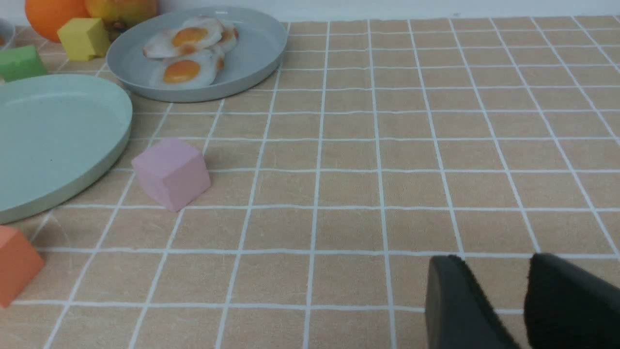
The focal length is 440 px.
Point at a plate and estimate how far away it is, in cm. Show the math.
Position in the image: (253, 61)
Endpoints: (110, 69), (286, 40)
Size in pixels = √((286 - 110)² + (69 - 40)²) = 178 px
Real size ≈ 18.1 cm
Distance = focal length × real size / size in pixels = 440 × 18.1 / 178 = 44.7 cm
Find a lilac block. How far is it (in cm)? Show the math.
Position in the image: (171, 171)
Endpoints: (153, 145), (193, 199)
Size in pixels = √((193 - 153)² + (199 - 145)²) = 67 px
Real size ≈ 4.7 cm
Distance = focal length × real size / size in pixels = 440 × 4.7 / 67 = 30.9 cm
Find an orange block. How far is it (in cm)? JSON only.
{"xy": [22, 263], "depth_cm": 27.0}
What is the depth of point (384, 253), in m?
0.282
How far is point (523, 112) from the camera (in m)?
0.386
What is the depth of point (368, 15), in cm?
54.2
